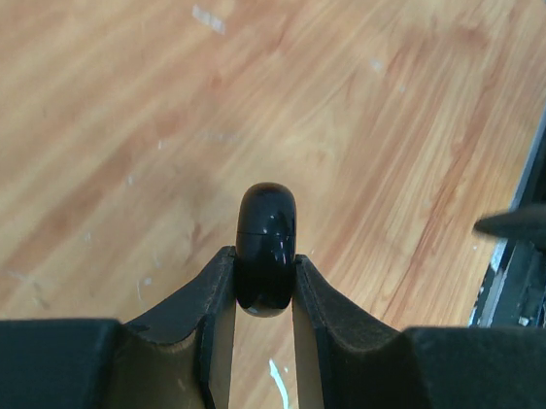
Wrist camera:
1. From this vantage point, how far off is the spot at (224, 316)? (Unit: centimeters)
about 10.2 cm
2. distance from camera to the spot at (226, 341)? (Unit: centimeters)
about 11.0 cm
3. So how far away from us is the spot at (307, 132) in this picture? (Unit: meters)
about 0.279 m
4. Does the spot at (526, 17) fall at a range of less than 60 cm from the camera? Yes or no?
yes
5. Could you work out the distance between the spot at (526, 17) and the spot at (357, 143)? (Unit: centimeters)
about 32.5 cm
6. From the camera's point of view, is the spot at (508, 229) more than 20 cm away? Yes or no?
no
